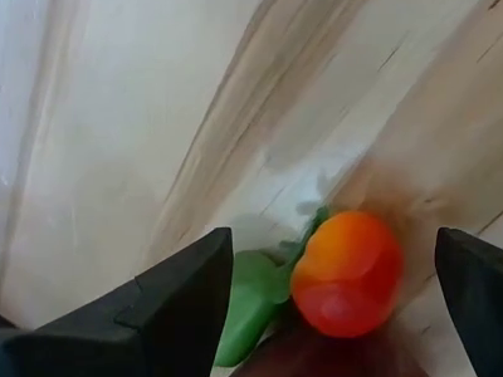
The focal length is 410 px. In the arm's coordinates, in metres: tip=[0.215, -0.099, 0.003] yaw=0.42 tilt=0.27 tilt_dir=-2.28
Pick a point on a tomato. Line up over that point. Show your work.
Tomato: at (350, 268)
Spot straight below the gripper: (336, 244)
Offset right in the image ≈ 0.004 m
Offset up in the image ≈ 0.000 m
Image right, in the arm's axes = (cos(yaw), sin(yaw)) = (cos(0.42), sin(0.42)) = (0.913, 0.408)
Image up, in the arm's axes = (-sin(yaw), cos(yaw)) = (-0.408, 0.913)
Move = offset right × image right + offset up × image up = 0.004 × (0.913, 0.408) + 0.000 × (-0.408, 0.913) = (0.004, 0.002) m
New position = tip + move = (0.215, -0.099) + (0.004, 0.002) = (0.219, -0.097) m
Distance to move = √(0.004² + 0.002²) = 0.004 m
Lined up to begin with (within 0.02 m)? 0.004 < 0.02, so yes
